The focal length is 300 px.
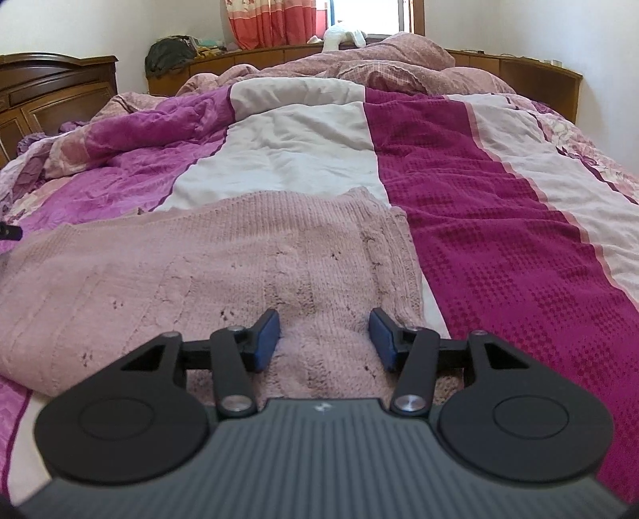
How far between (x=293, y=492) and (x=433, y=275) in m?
0.19

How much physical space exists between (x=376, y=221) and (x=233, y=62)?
2239 mm

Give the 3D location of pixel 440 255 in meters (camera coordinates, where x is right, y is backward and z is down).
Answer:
(0.089, -0.215, 0.006)

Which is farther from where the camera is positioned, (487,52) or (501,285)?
(487,52)

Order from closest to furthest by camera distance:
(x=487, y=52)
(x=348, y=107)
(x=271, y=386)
(x=271, y=386) < (x=348, y=107) < (x=487, y=52)

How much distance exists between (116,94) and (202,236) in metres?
2.00

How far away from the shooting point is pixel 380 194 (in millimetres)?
301

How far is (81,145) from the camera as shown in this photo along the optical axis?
517 millimetres

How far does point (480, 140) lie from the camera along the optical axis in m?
0.42

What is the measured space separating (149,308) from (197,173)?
289 millimetres

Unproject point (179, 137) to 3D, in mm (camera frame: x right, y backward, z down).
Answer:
(-308, -550, -236)

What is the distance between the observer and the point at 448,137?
41.7 cm

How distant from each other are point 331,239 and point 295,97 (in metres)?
0.44

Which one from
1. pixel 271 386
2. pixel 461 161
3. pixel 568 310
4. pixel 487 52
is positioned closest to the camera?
pixel 271 386

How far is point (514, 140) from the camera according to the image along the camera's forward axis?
41.5cm

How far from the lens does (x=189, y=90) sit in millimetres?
963

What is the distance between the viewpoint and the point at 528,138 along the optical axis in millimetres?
422

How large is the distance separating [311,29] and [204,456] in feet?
8.18

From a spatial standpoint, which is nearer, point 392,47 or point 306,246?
point 306,246

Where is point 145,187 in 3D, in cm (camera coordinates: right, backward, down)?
(-27.5, -39.1, -9.3)

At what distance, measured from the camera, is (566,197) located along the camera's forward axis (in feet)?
0.85

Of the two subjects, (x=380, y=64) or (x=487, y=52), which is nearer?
(x=380, y=64)

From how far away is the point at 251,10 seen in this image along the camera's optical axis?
1.79m
